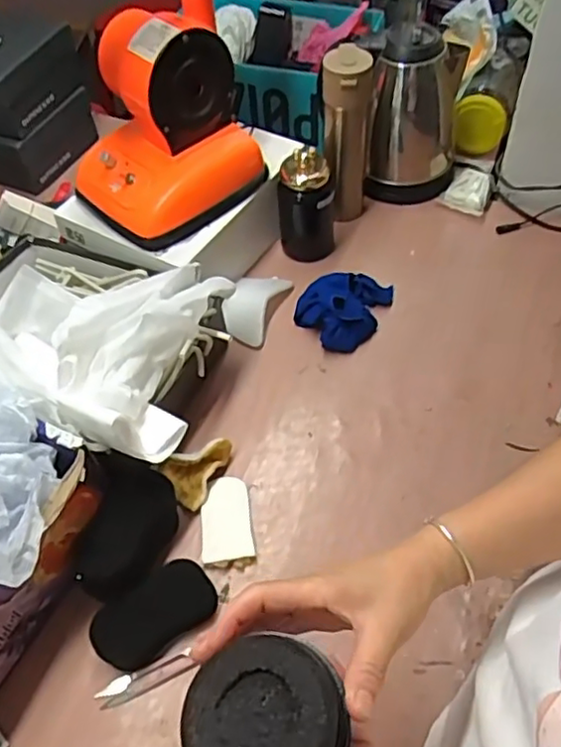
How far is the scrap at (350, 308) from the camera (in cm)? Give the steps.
Opposite edges: (296, 304), (392, 304)
True size ≈ 12.9 cm
Apparent size = 392 - 296 = 96 px
Focal length ≈ 650 px
Distance = focal length × true size / apparent size = 650 × 12.9 / 96 = 87.3 cm
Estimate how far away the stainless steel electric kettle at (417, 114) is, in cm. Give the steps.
Opposite edges: (426, 24), (403, 204)
True size ≈ 26.3 cm
Apparent size = √((426 - 403)² + (204 - 24)²) = 181 px
Distance = focal length × true size / apparent size = 650 × 26.3 / 181 = 94.4 cm
